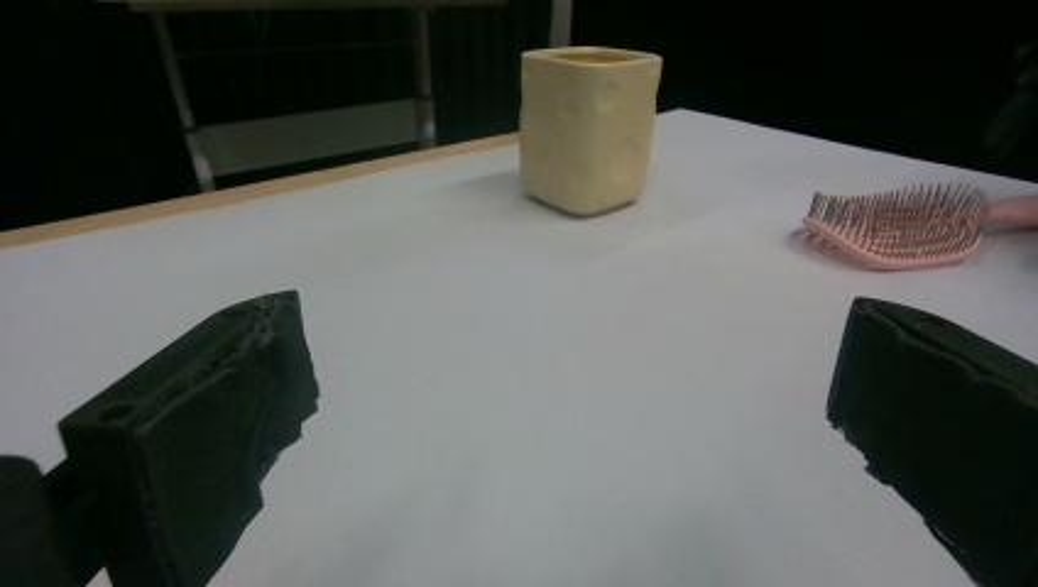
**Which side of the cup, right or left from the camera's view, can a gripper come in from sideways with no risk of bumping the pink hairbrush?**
Left.

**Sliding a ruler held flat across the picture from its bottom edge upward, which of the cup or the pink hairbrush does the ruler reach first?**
The pink hairbrush.

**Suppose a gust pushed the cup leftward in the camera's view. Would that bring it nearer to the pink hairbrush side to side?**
No.

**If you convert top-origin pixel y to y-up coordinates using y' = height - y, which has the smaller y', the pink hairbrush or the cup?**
The pink hairbrush.

